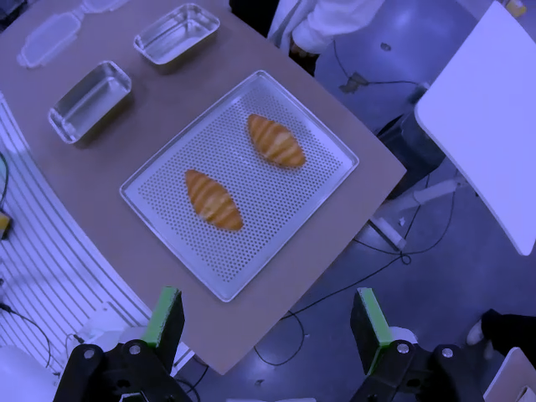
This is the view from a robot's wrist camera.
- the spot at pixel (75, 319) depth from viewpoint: 613 millimeters
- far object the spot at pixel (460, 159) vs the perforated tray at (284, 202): The spot at pixel (460, 159)
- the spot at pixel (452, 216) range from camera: 1658 millimeters
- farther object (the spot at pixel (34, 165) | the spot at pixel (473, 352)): The spot at pixel (473, 352)
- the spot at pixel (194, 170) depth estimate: 569 millimeters
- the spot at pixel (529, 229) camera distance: 722 millimeters
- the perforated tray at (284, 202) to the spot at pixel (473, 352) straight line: 1867 millimeters
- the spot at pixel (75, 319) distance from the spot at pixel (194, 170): 490 millimeters
